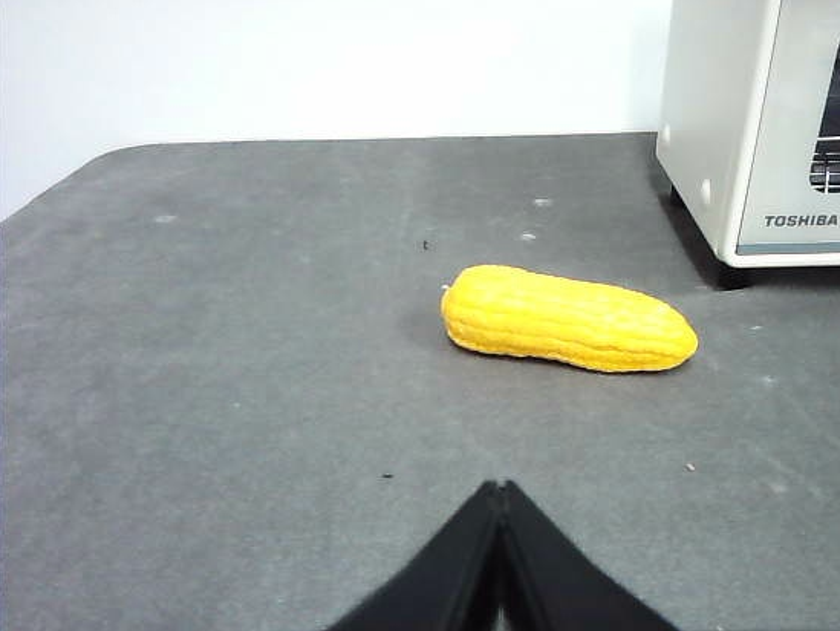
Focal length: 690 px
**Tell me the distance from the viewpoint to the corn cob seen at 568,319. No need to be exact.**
352 mm

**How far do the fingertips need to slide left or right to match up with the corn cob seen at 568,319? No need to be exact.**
35 mm right

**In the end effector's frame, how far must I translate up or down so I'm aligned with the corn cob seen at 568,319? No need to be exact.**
31 mm down

